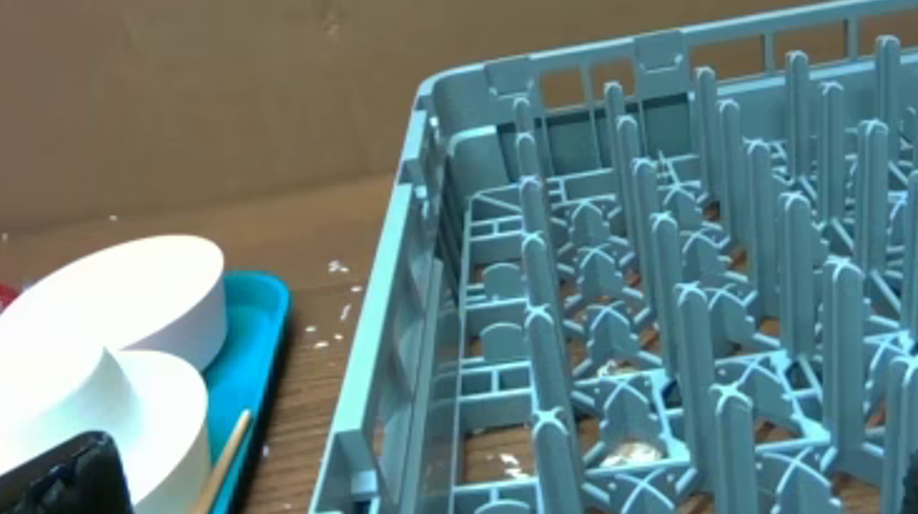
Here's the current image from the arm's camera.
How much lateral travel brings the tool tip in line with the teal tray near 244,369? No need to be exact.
left by 6in
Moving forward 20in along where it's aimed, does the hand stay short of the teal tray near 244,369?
no
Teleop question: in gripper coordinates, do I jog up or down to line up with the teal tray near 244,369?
down
